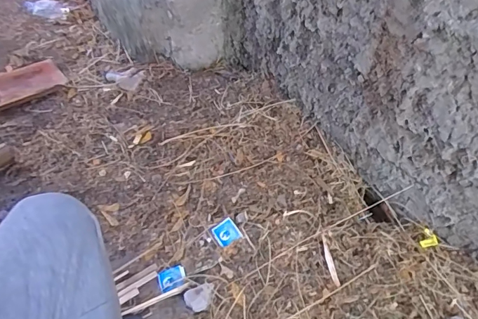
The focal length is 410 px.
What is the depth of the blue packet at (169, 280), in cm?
95.1
